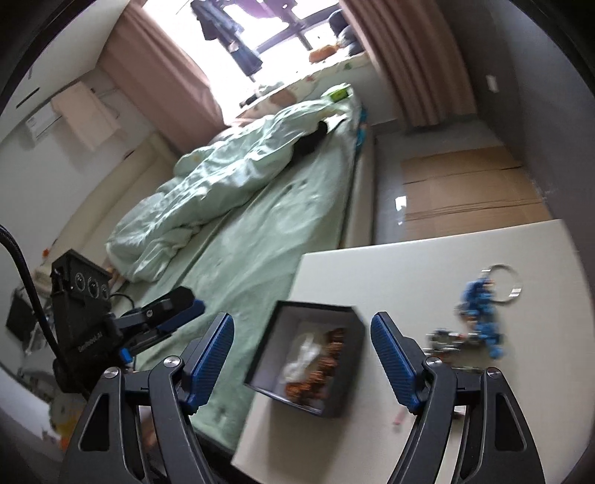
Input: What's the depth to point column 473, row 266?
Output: 8.8 in
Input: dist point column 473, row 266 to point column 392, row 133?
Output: 62.6 in
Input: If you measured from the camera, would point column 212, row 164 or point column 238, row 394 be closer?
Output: point column 238, row 394
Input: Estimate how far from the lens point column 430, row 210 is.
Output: 34.0 in
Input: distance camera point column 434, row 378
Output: 2.5 in
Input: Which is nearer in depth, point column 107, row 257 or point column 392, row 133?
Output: point column 107, row 257
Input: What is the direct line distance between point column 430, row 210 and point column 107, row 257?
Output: 73.4 in
